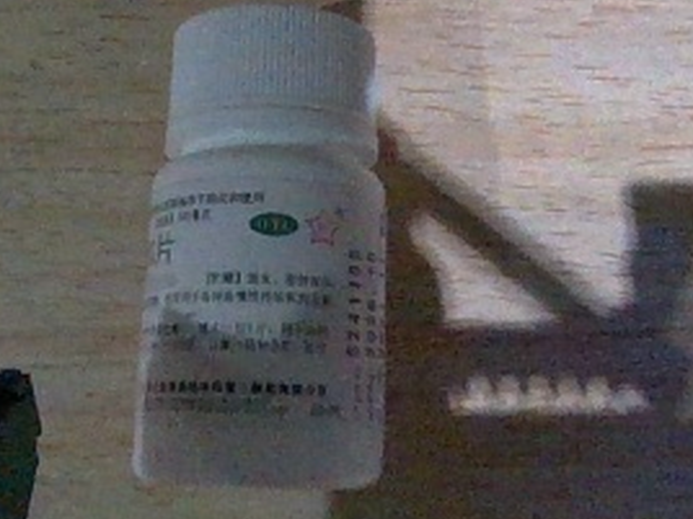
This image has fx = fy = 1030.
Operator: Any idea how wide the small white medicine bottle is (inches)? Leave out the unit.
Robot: 1.1
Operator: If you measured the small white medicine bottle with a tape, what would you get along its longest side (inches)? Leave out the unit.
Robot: 2.2
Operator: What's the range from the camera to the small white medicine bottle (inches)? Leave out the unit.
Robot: 4.6
